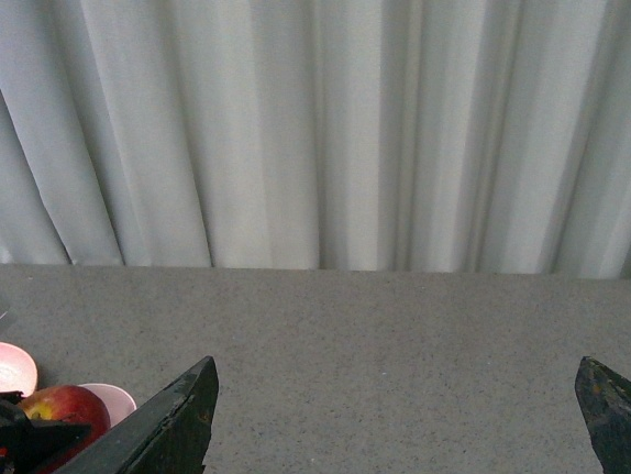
[INFO] measured depth of the apple located at (x=72, y=404): 0.338 meters
[INFO] TCP centering move for the apple located at (x=72, y=404): Left by 0.227 meters / down by 0.190 meters
